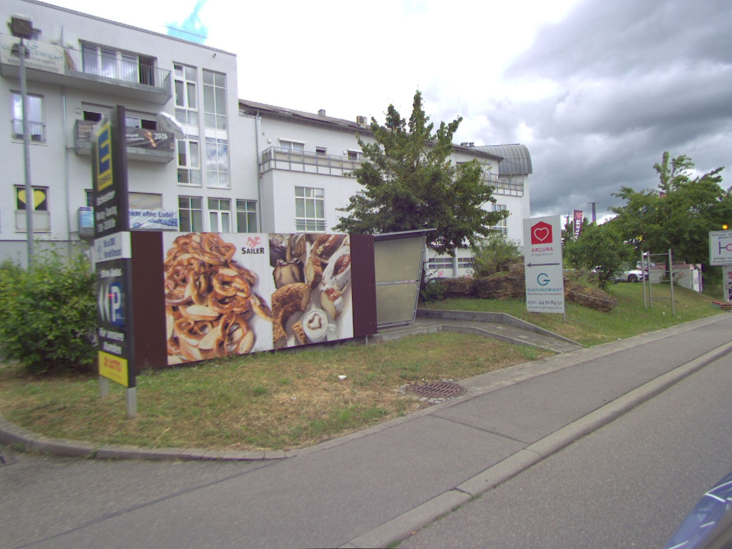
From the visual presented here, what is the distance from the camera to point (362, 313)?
952cm

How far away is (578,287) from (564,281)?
4.04 feet

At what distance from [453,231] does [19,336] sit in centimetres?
1070

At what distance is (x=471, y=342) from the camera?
886 centimetres

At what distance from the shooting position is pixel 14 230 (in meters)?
21.9

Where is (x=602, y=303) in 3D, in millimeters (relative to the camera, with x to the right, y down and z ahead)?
(7443, 870, 14524)

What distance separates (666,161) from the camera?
96.0ft

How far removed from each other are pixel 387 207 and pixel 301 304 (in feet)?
21.6

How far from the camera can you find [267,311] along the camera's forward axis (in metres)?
8.22

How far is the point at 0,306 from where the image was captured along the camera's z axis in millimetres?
6217

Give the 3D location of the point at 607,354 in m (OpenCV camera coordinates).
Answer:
(4.34, 1.39, 8.30)

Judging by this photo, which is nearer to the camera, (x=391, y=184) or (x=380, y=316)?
(x=380, y=316)

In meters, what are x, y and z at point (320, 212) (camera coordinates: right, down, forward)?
(-3.16, -4.13, 31.03)

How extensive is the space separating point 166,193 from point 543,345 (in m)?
23.8

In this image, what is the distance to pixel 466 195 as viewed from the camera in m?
14.3

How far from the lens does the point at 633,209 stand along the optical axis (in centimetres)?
2941

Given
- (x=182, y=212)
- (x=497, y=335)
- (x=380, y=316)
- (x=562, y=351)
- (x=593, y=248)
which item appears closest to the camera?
(x=562, y=351)

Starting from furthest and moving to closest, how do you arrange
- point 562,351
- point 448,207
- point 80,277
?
1. point 448,207
2. point 562,351
3. point 80,277

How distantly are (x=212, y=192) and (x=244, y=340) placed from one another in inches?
876

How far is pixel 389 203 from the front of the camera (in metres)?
13.3

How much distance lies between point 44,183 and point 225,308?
69.2 feet

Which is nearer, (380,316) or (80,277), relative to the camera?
(80,277)

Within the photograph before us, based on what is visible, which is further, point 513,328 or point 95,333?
point 513,328
